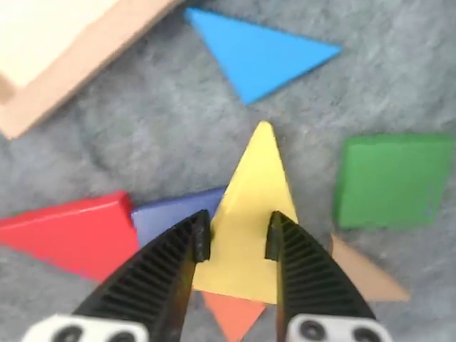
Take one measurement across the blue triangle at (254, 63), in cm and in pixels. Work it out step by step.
True size: about 2.5 cm
Edges: (244, 103), (264, 27)
Size in the image = sqrt((264 - 244)^2 + (103 - 27)^2) = 79 px
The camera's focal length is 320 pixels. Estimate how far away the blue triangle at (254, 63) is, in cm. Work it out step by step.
Depth = focal length * true size / size in the image = 320 * 2.5 / 79 = 10.1 cm
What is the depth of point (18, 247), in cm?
14.6
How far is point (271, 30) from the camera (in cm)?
10.3
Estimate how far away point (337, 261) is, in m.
0.146
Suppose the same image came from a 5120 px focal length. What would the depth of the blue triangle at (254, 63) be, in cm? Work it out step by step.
Depth = focal length * true size / size in the image = 5120 * 2.5 / 79 = 162.0 cm
